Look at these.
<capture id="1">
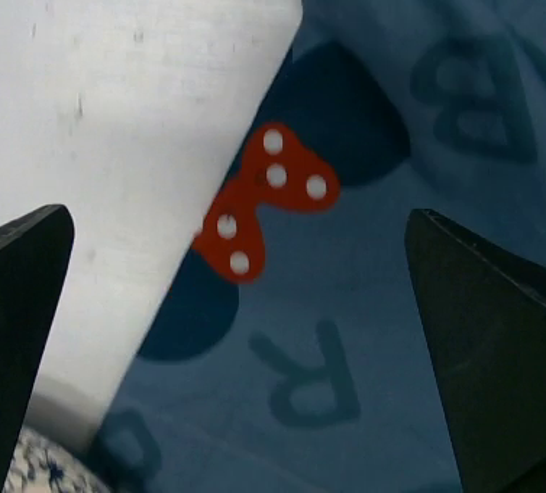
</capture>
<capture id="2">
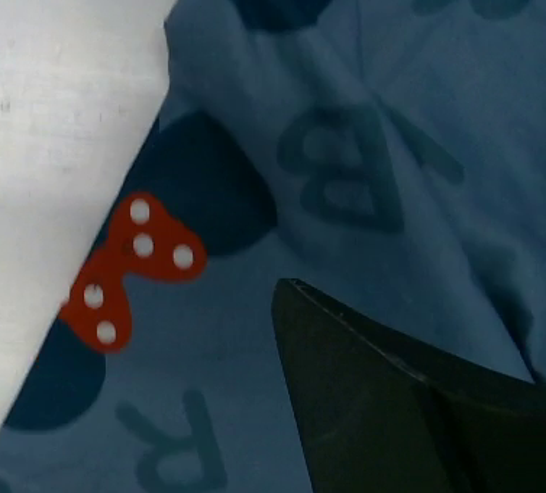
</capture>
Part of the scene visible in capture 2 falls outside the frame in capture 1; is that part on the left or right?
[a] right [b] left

a

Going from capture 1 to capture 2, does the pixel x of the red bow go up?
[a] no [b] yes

a

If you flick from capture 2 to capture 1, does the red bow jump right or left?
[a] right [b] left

a

